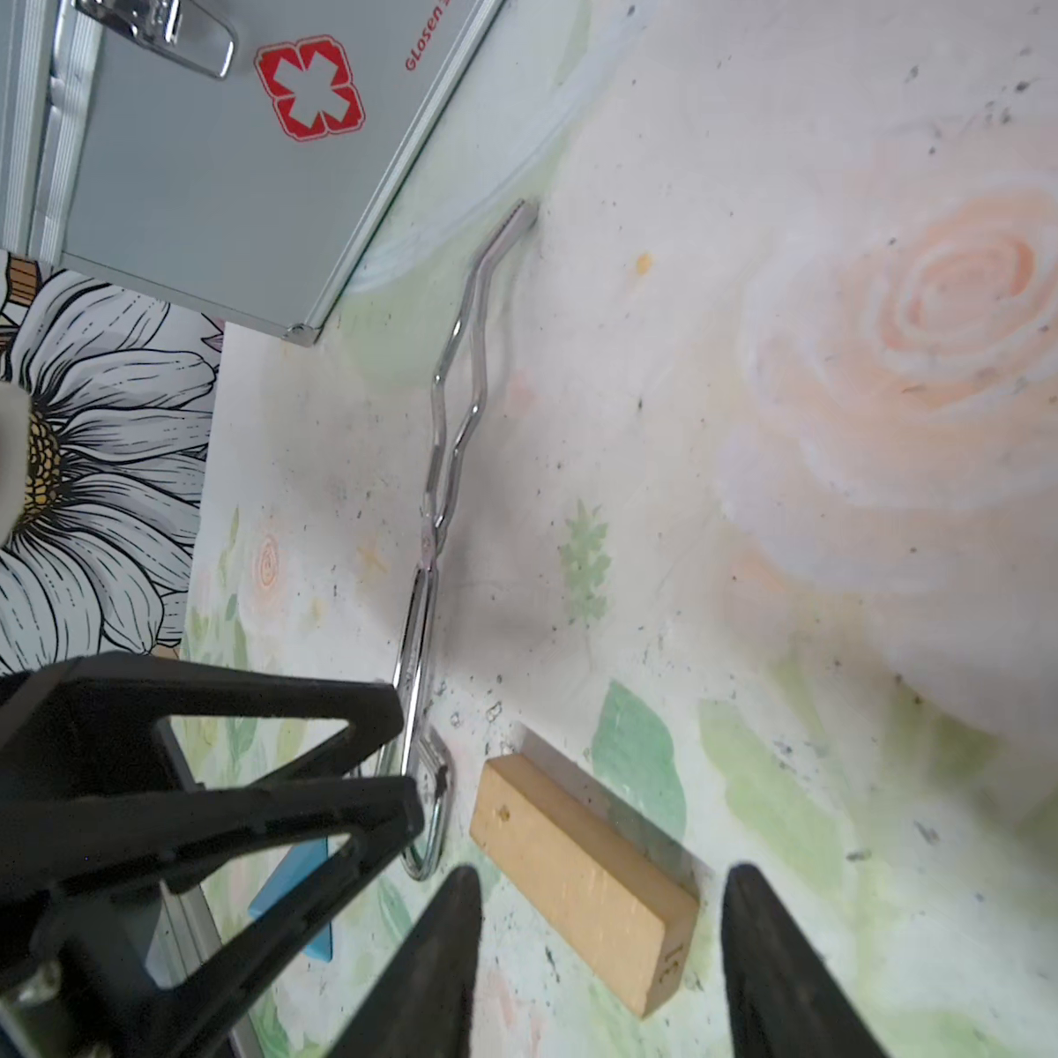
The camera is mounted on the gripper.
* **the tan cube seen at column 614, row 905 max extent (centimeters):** 7.5
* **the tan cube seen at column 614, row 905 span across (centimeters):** 3.0
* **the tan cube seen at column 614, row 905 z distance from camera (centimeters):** 14.8
